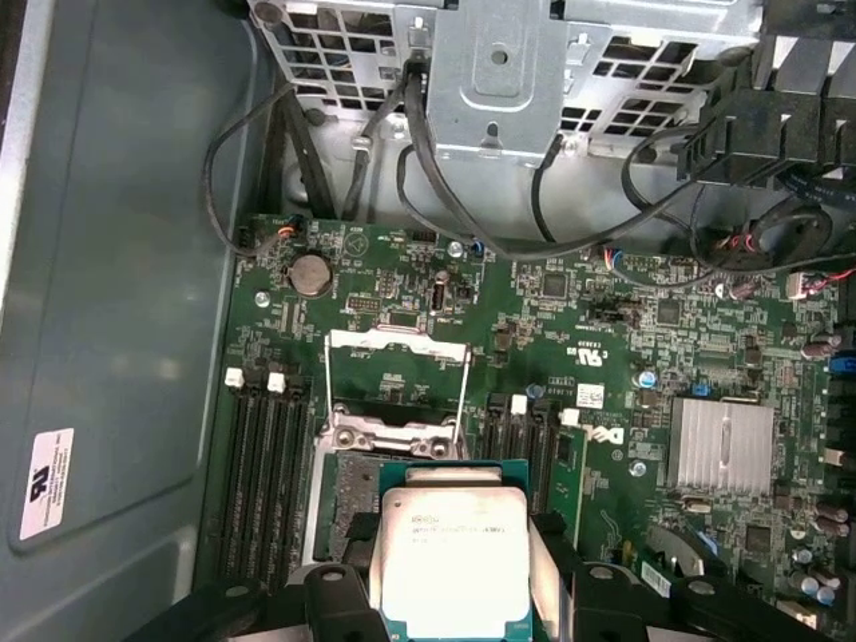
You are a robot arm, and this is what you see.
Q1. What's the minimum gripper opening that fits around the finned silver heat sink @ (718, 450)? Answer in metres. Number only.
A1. 0.047

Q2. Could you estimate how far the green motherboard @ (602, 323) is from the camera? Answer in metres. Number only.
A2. 0.265

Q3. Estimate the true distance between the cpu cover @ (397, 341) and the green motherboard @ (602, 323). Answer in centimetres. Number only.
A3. 10.3

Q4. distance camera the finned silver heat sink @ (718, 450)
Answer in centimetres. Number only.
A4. 24.9

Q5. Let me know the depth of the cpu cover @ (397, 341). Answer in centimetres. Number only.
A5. 26.5

